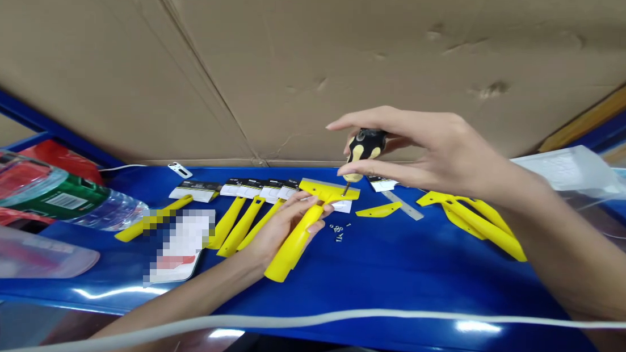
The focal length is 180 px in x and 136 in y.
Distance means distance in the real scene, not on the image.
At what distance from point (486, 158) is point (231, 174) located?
1.765ft

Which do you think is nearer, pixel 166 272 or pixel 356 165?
pixel 356 165

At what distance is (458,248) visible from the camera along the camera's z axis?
299mm

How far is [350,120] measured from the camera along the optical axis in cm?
13.8

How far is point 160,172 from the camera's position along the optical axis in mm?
557

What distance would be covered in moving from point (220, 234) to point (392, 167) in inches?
13.68

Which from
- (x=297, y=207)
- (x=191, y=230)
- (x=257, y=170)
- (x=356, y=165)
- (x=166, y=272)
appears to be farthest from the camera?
(x=257, y=170)

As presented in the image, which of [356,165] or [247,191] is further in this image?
[247,191]

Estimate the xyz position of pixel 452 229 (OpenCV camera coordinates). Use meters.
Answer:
(0.255, 0.129, 0.325)

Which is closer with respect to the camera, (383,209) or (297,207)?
(297,207)

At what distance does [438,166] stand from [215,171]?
1.828 ft

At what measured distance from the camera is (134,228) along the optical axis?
36.0 centimetres

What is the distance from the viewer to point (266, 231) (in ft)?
0.843

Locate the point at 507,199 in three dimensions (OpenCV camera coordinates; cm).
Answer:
(15.3, 2.4, 13.9)

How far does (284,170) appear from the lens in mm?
510

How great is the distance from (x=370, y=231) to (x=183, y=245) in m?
0.396

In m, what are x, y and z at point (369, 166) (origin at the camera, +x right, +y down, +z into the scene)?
(0.051, -0.012, 0.160)

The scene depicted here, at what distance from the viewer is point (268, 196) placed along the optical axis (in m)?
0.394

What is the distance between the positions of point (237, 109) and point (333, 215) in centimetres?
32.9

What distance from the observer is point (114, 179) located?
1.811 ft

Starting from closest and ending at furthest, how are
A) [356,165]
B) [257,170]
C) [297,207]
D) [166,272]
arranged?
[356,165], [297,207], [166,272], [257,170]

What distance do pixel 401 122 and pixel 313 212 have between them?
0.202 m

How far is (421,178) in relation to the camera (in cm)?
14.7
